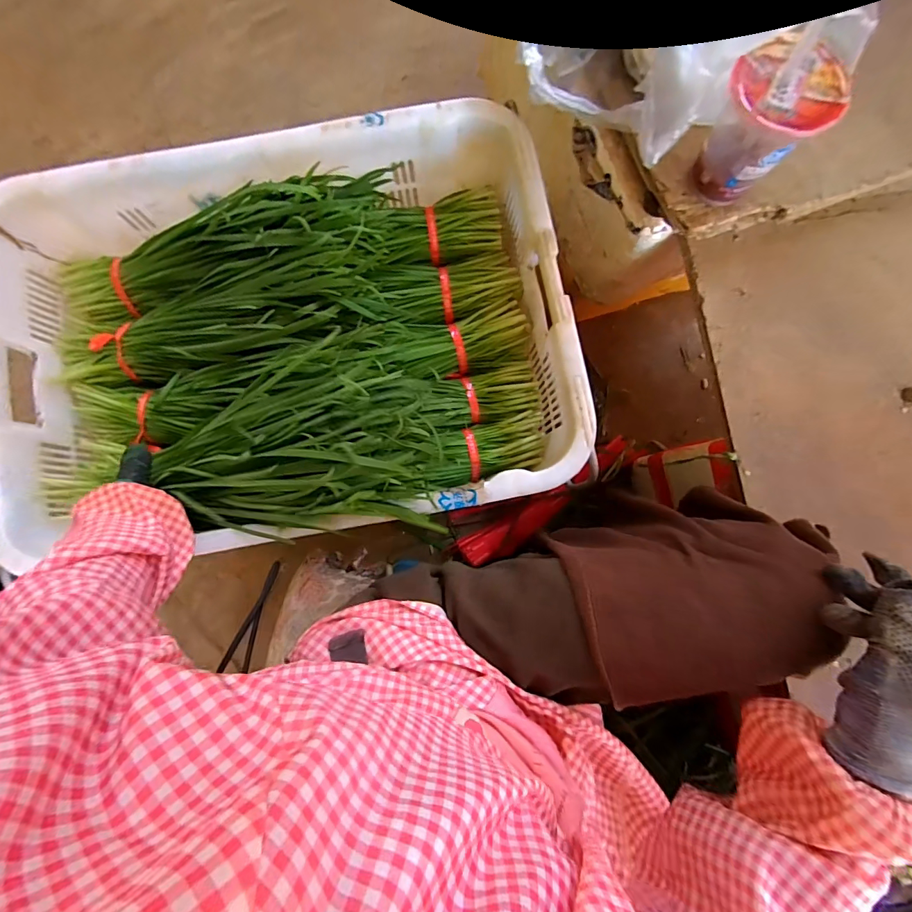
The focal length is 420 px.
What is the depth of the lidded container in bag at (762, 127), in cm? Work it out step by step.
Edge pixels: (692, 182), (845, 66)
Actual span ≈ 16.3 cm
Span in the image = sqrt((845 - 692)^2 + (182 - 66)^2) = 192 px
Depth = focal length * actual span / span in the image = 420 * 16.3 / 192 = 35.7 cm
